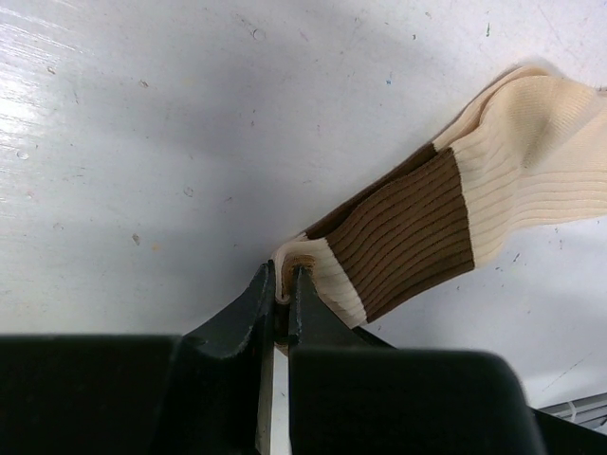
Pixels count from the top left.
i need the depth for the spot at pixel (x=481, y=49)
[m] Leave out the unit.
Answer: 0.146
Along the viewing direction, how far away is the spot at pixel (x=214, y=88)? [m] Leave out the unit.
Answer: 0.113
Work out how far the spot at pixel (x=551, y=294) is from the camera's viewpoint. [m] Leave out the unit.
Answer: 0.283
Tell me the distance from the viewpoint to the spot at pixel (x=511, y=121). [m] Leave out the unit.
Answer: 0.162
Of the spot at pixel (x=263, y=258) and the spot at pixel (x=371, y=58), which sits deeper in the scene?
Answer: spot at pixel (x=263, y=258)
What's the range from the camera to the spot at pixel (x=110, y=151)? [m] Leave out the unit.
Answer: 0.110
